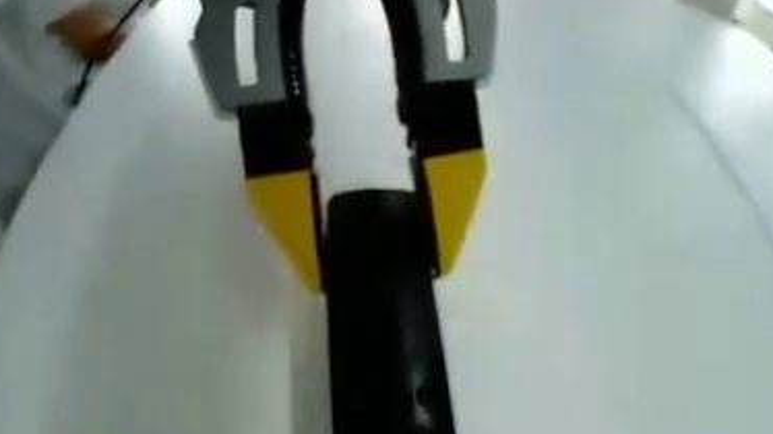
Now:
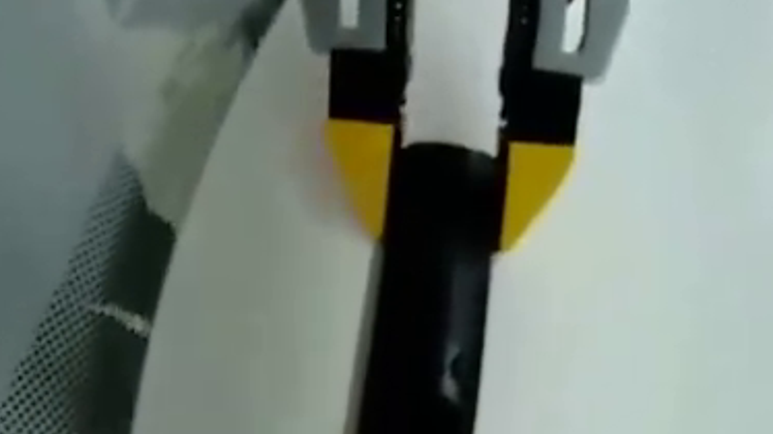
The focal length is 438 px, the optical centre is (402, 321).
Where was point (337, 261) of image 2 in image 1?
[44, 322]
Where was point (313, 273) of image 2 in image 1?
[32, 333]
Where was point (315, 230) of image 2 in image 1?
[36, 306]
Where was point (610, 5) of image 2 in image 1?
moved
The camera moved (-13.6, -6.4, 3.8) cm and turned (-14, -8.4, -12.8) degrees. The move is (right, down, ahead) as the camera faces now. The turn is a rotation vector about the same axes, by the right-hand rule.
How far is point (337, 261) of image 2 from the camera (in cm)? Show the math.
Match in image 1: (44, 322)
Lens distortion: too large to triangulate
Depth ~ 16.0 cm
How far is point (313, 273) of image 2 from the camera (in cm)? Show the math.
Match in image 1: (32, 333)
Lens distortion: too large to triangulate
Depth ~ 15.9 cm
